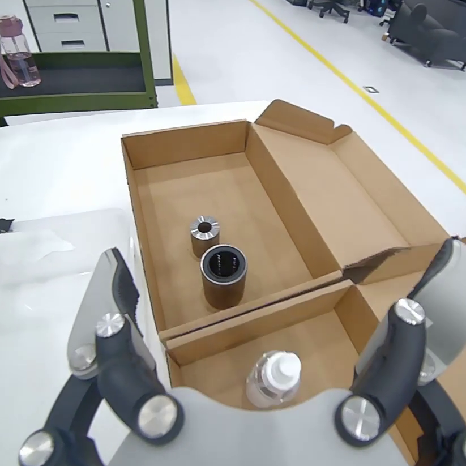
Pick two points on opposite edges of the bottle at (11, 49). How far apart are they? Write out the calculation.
Real size ≈ 20.5 cm
Edge pixels: (1, 16), (24, 86)
Size in the image = √((24 − 1)² + (86 − 16)²) = 74 px
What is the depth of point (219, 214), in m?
0.422
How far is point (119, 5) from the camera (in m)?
1.381
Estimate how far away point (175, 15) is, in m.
2.447
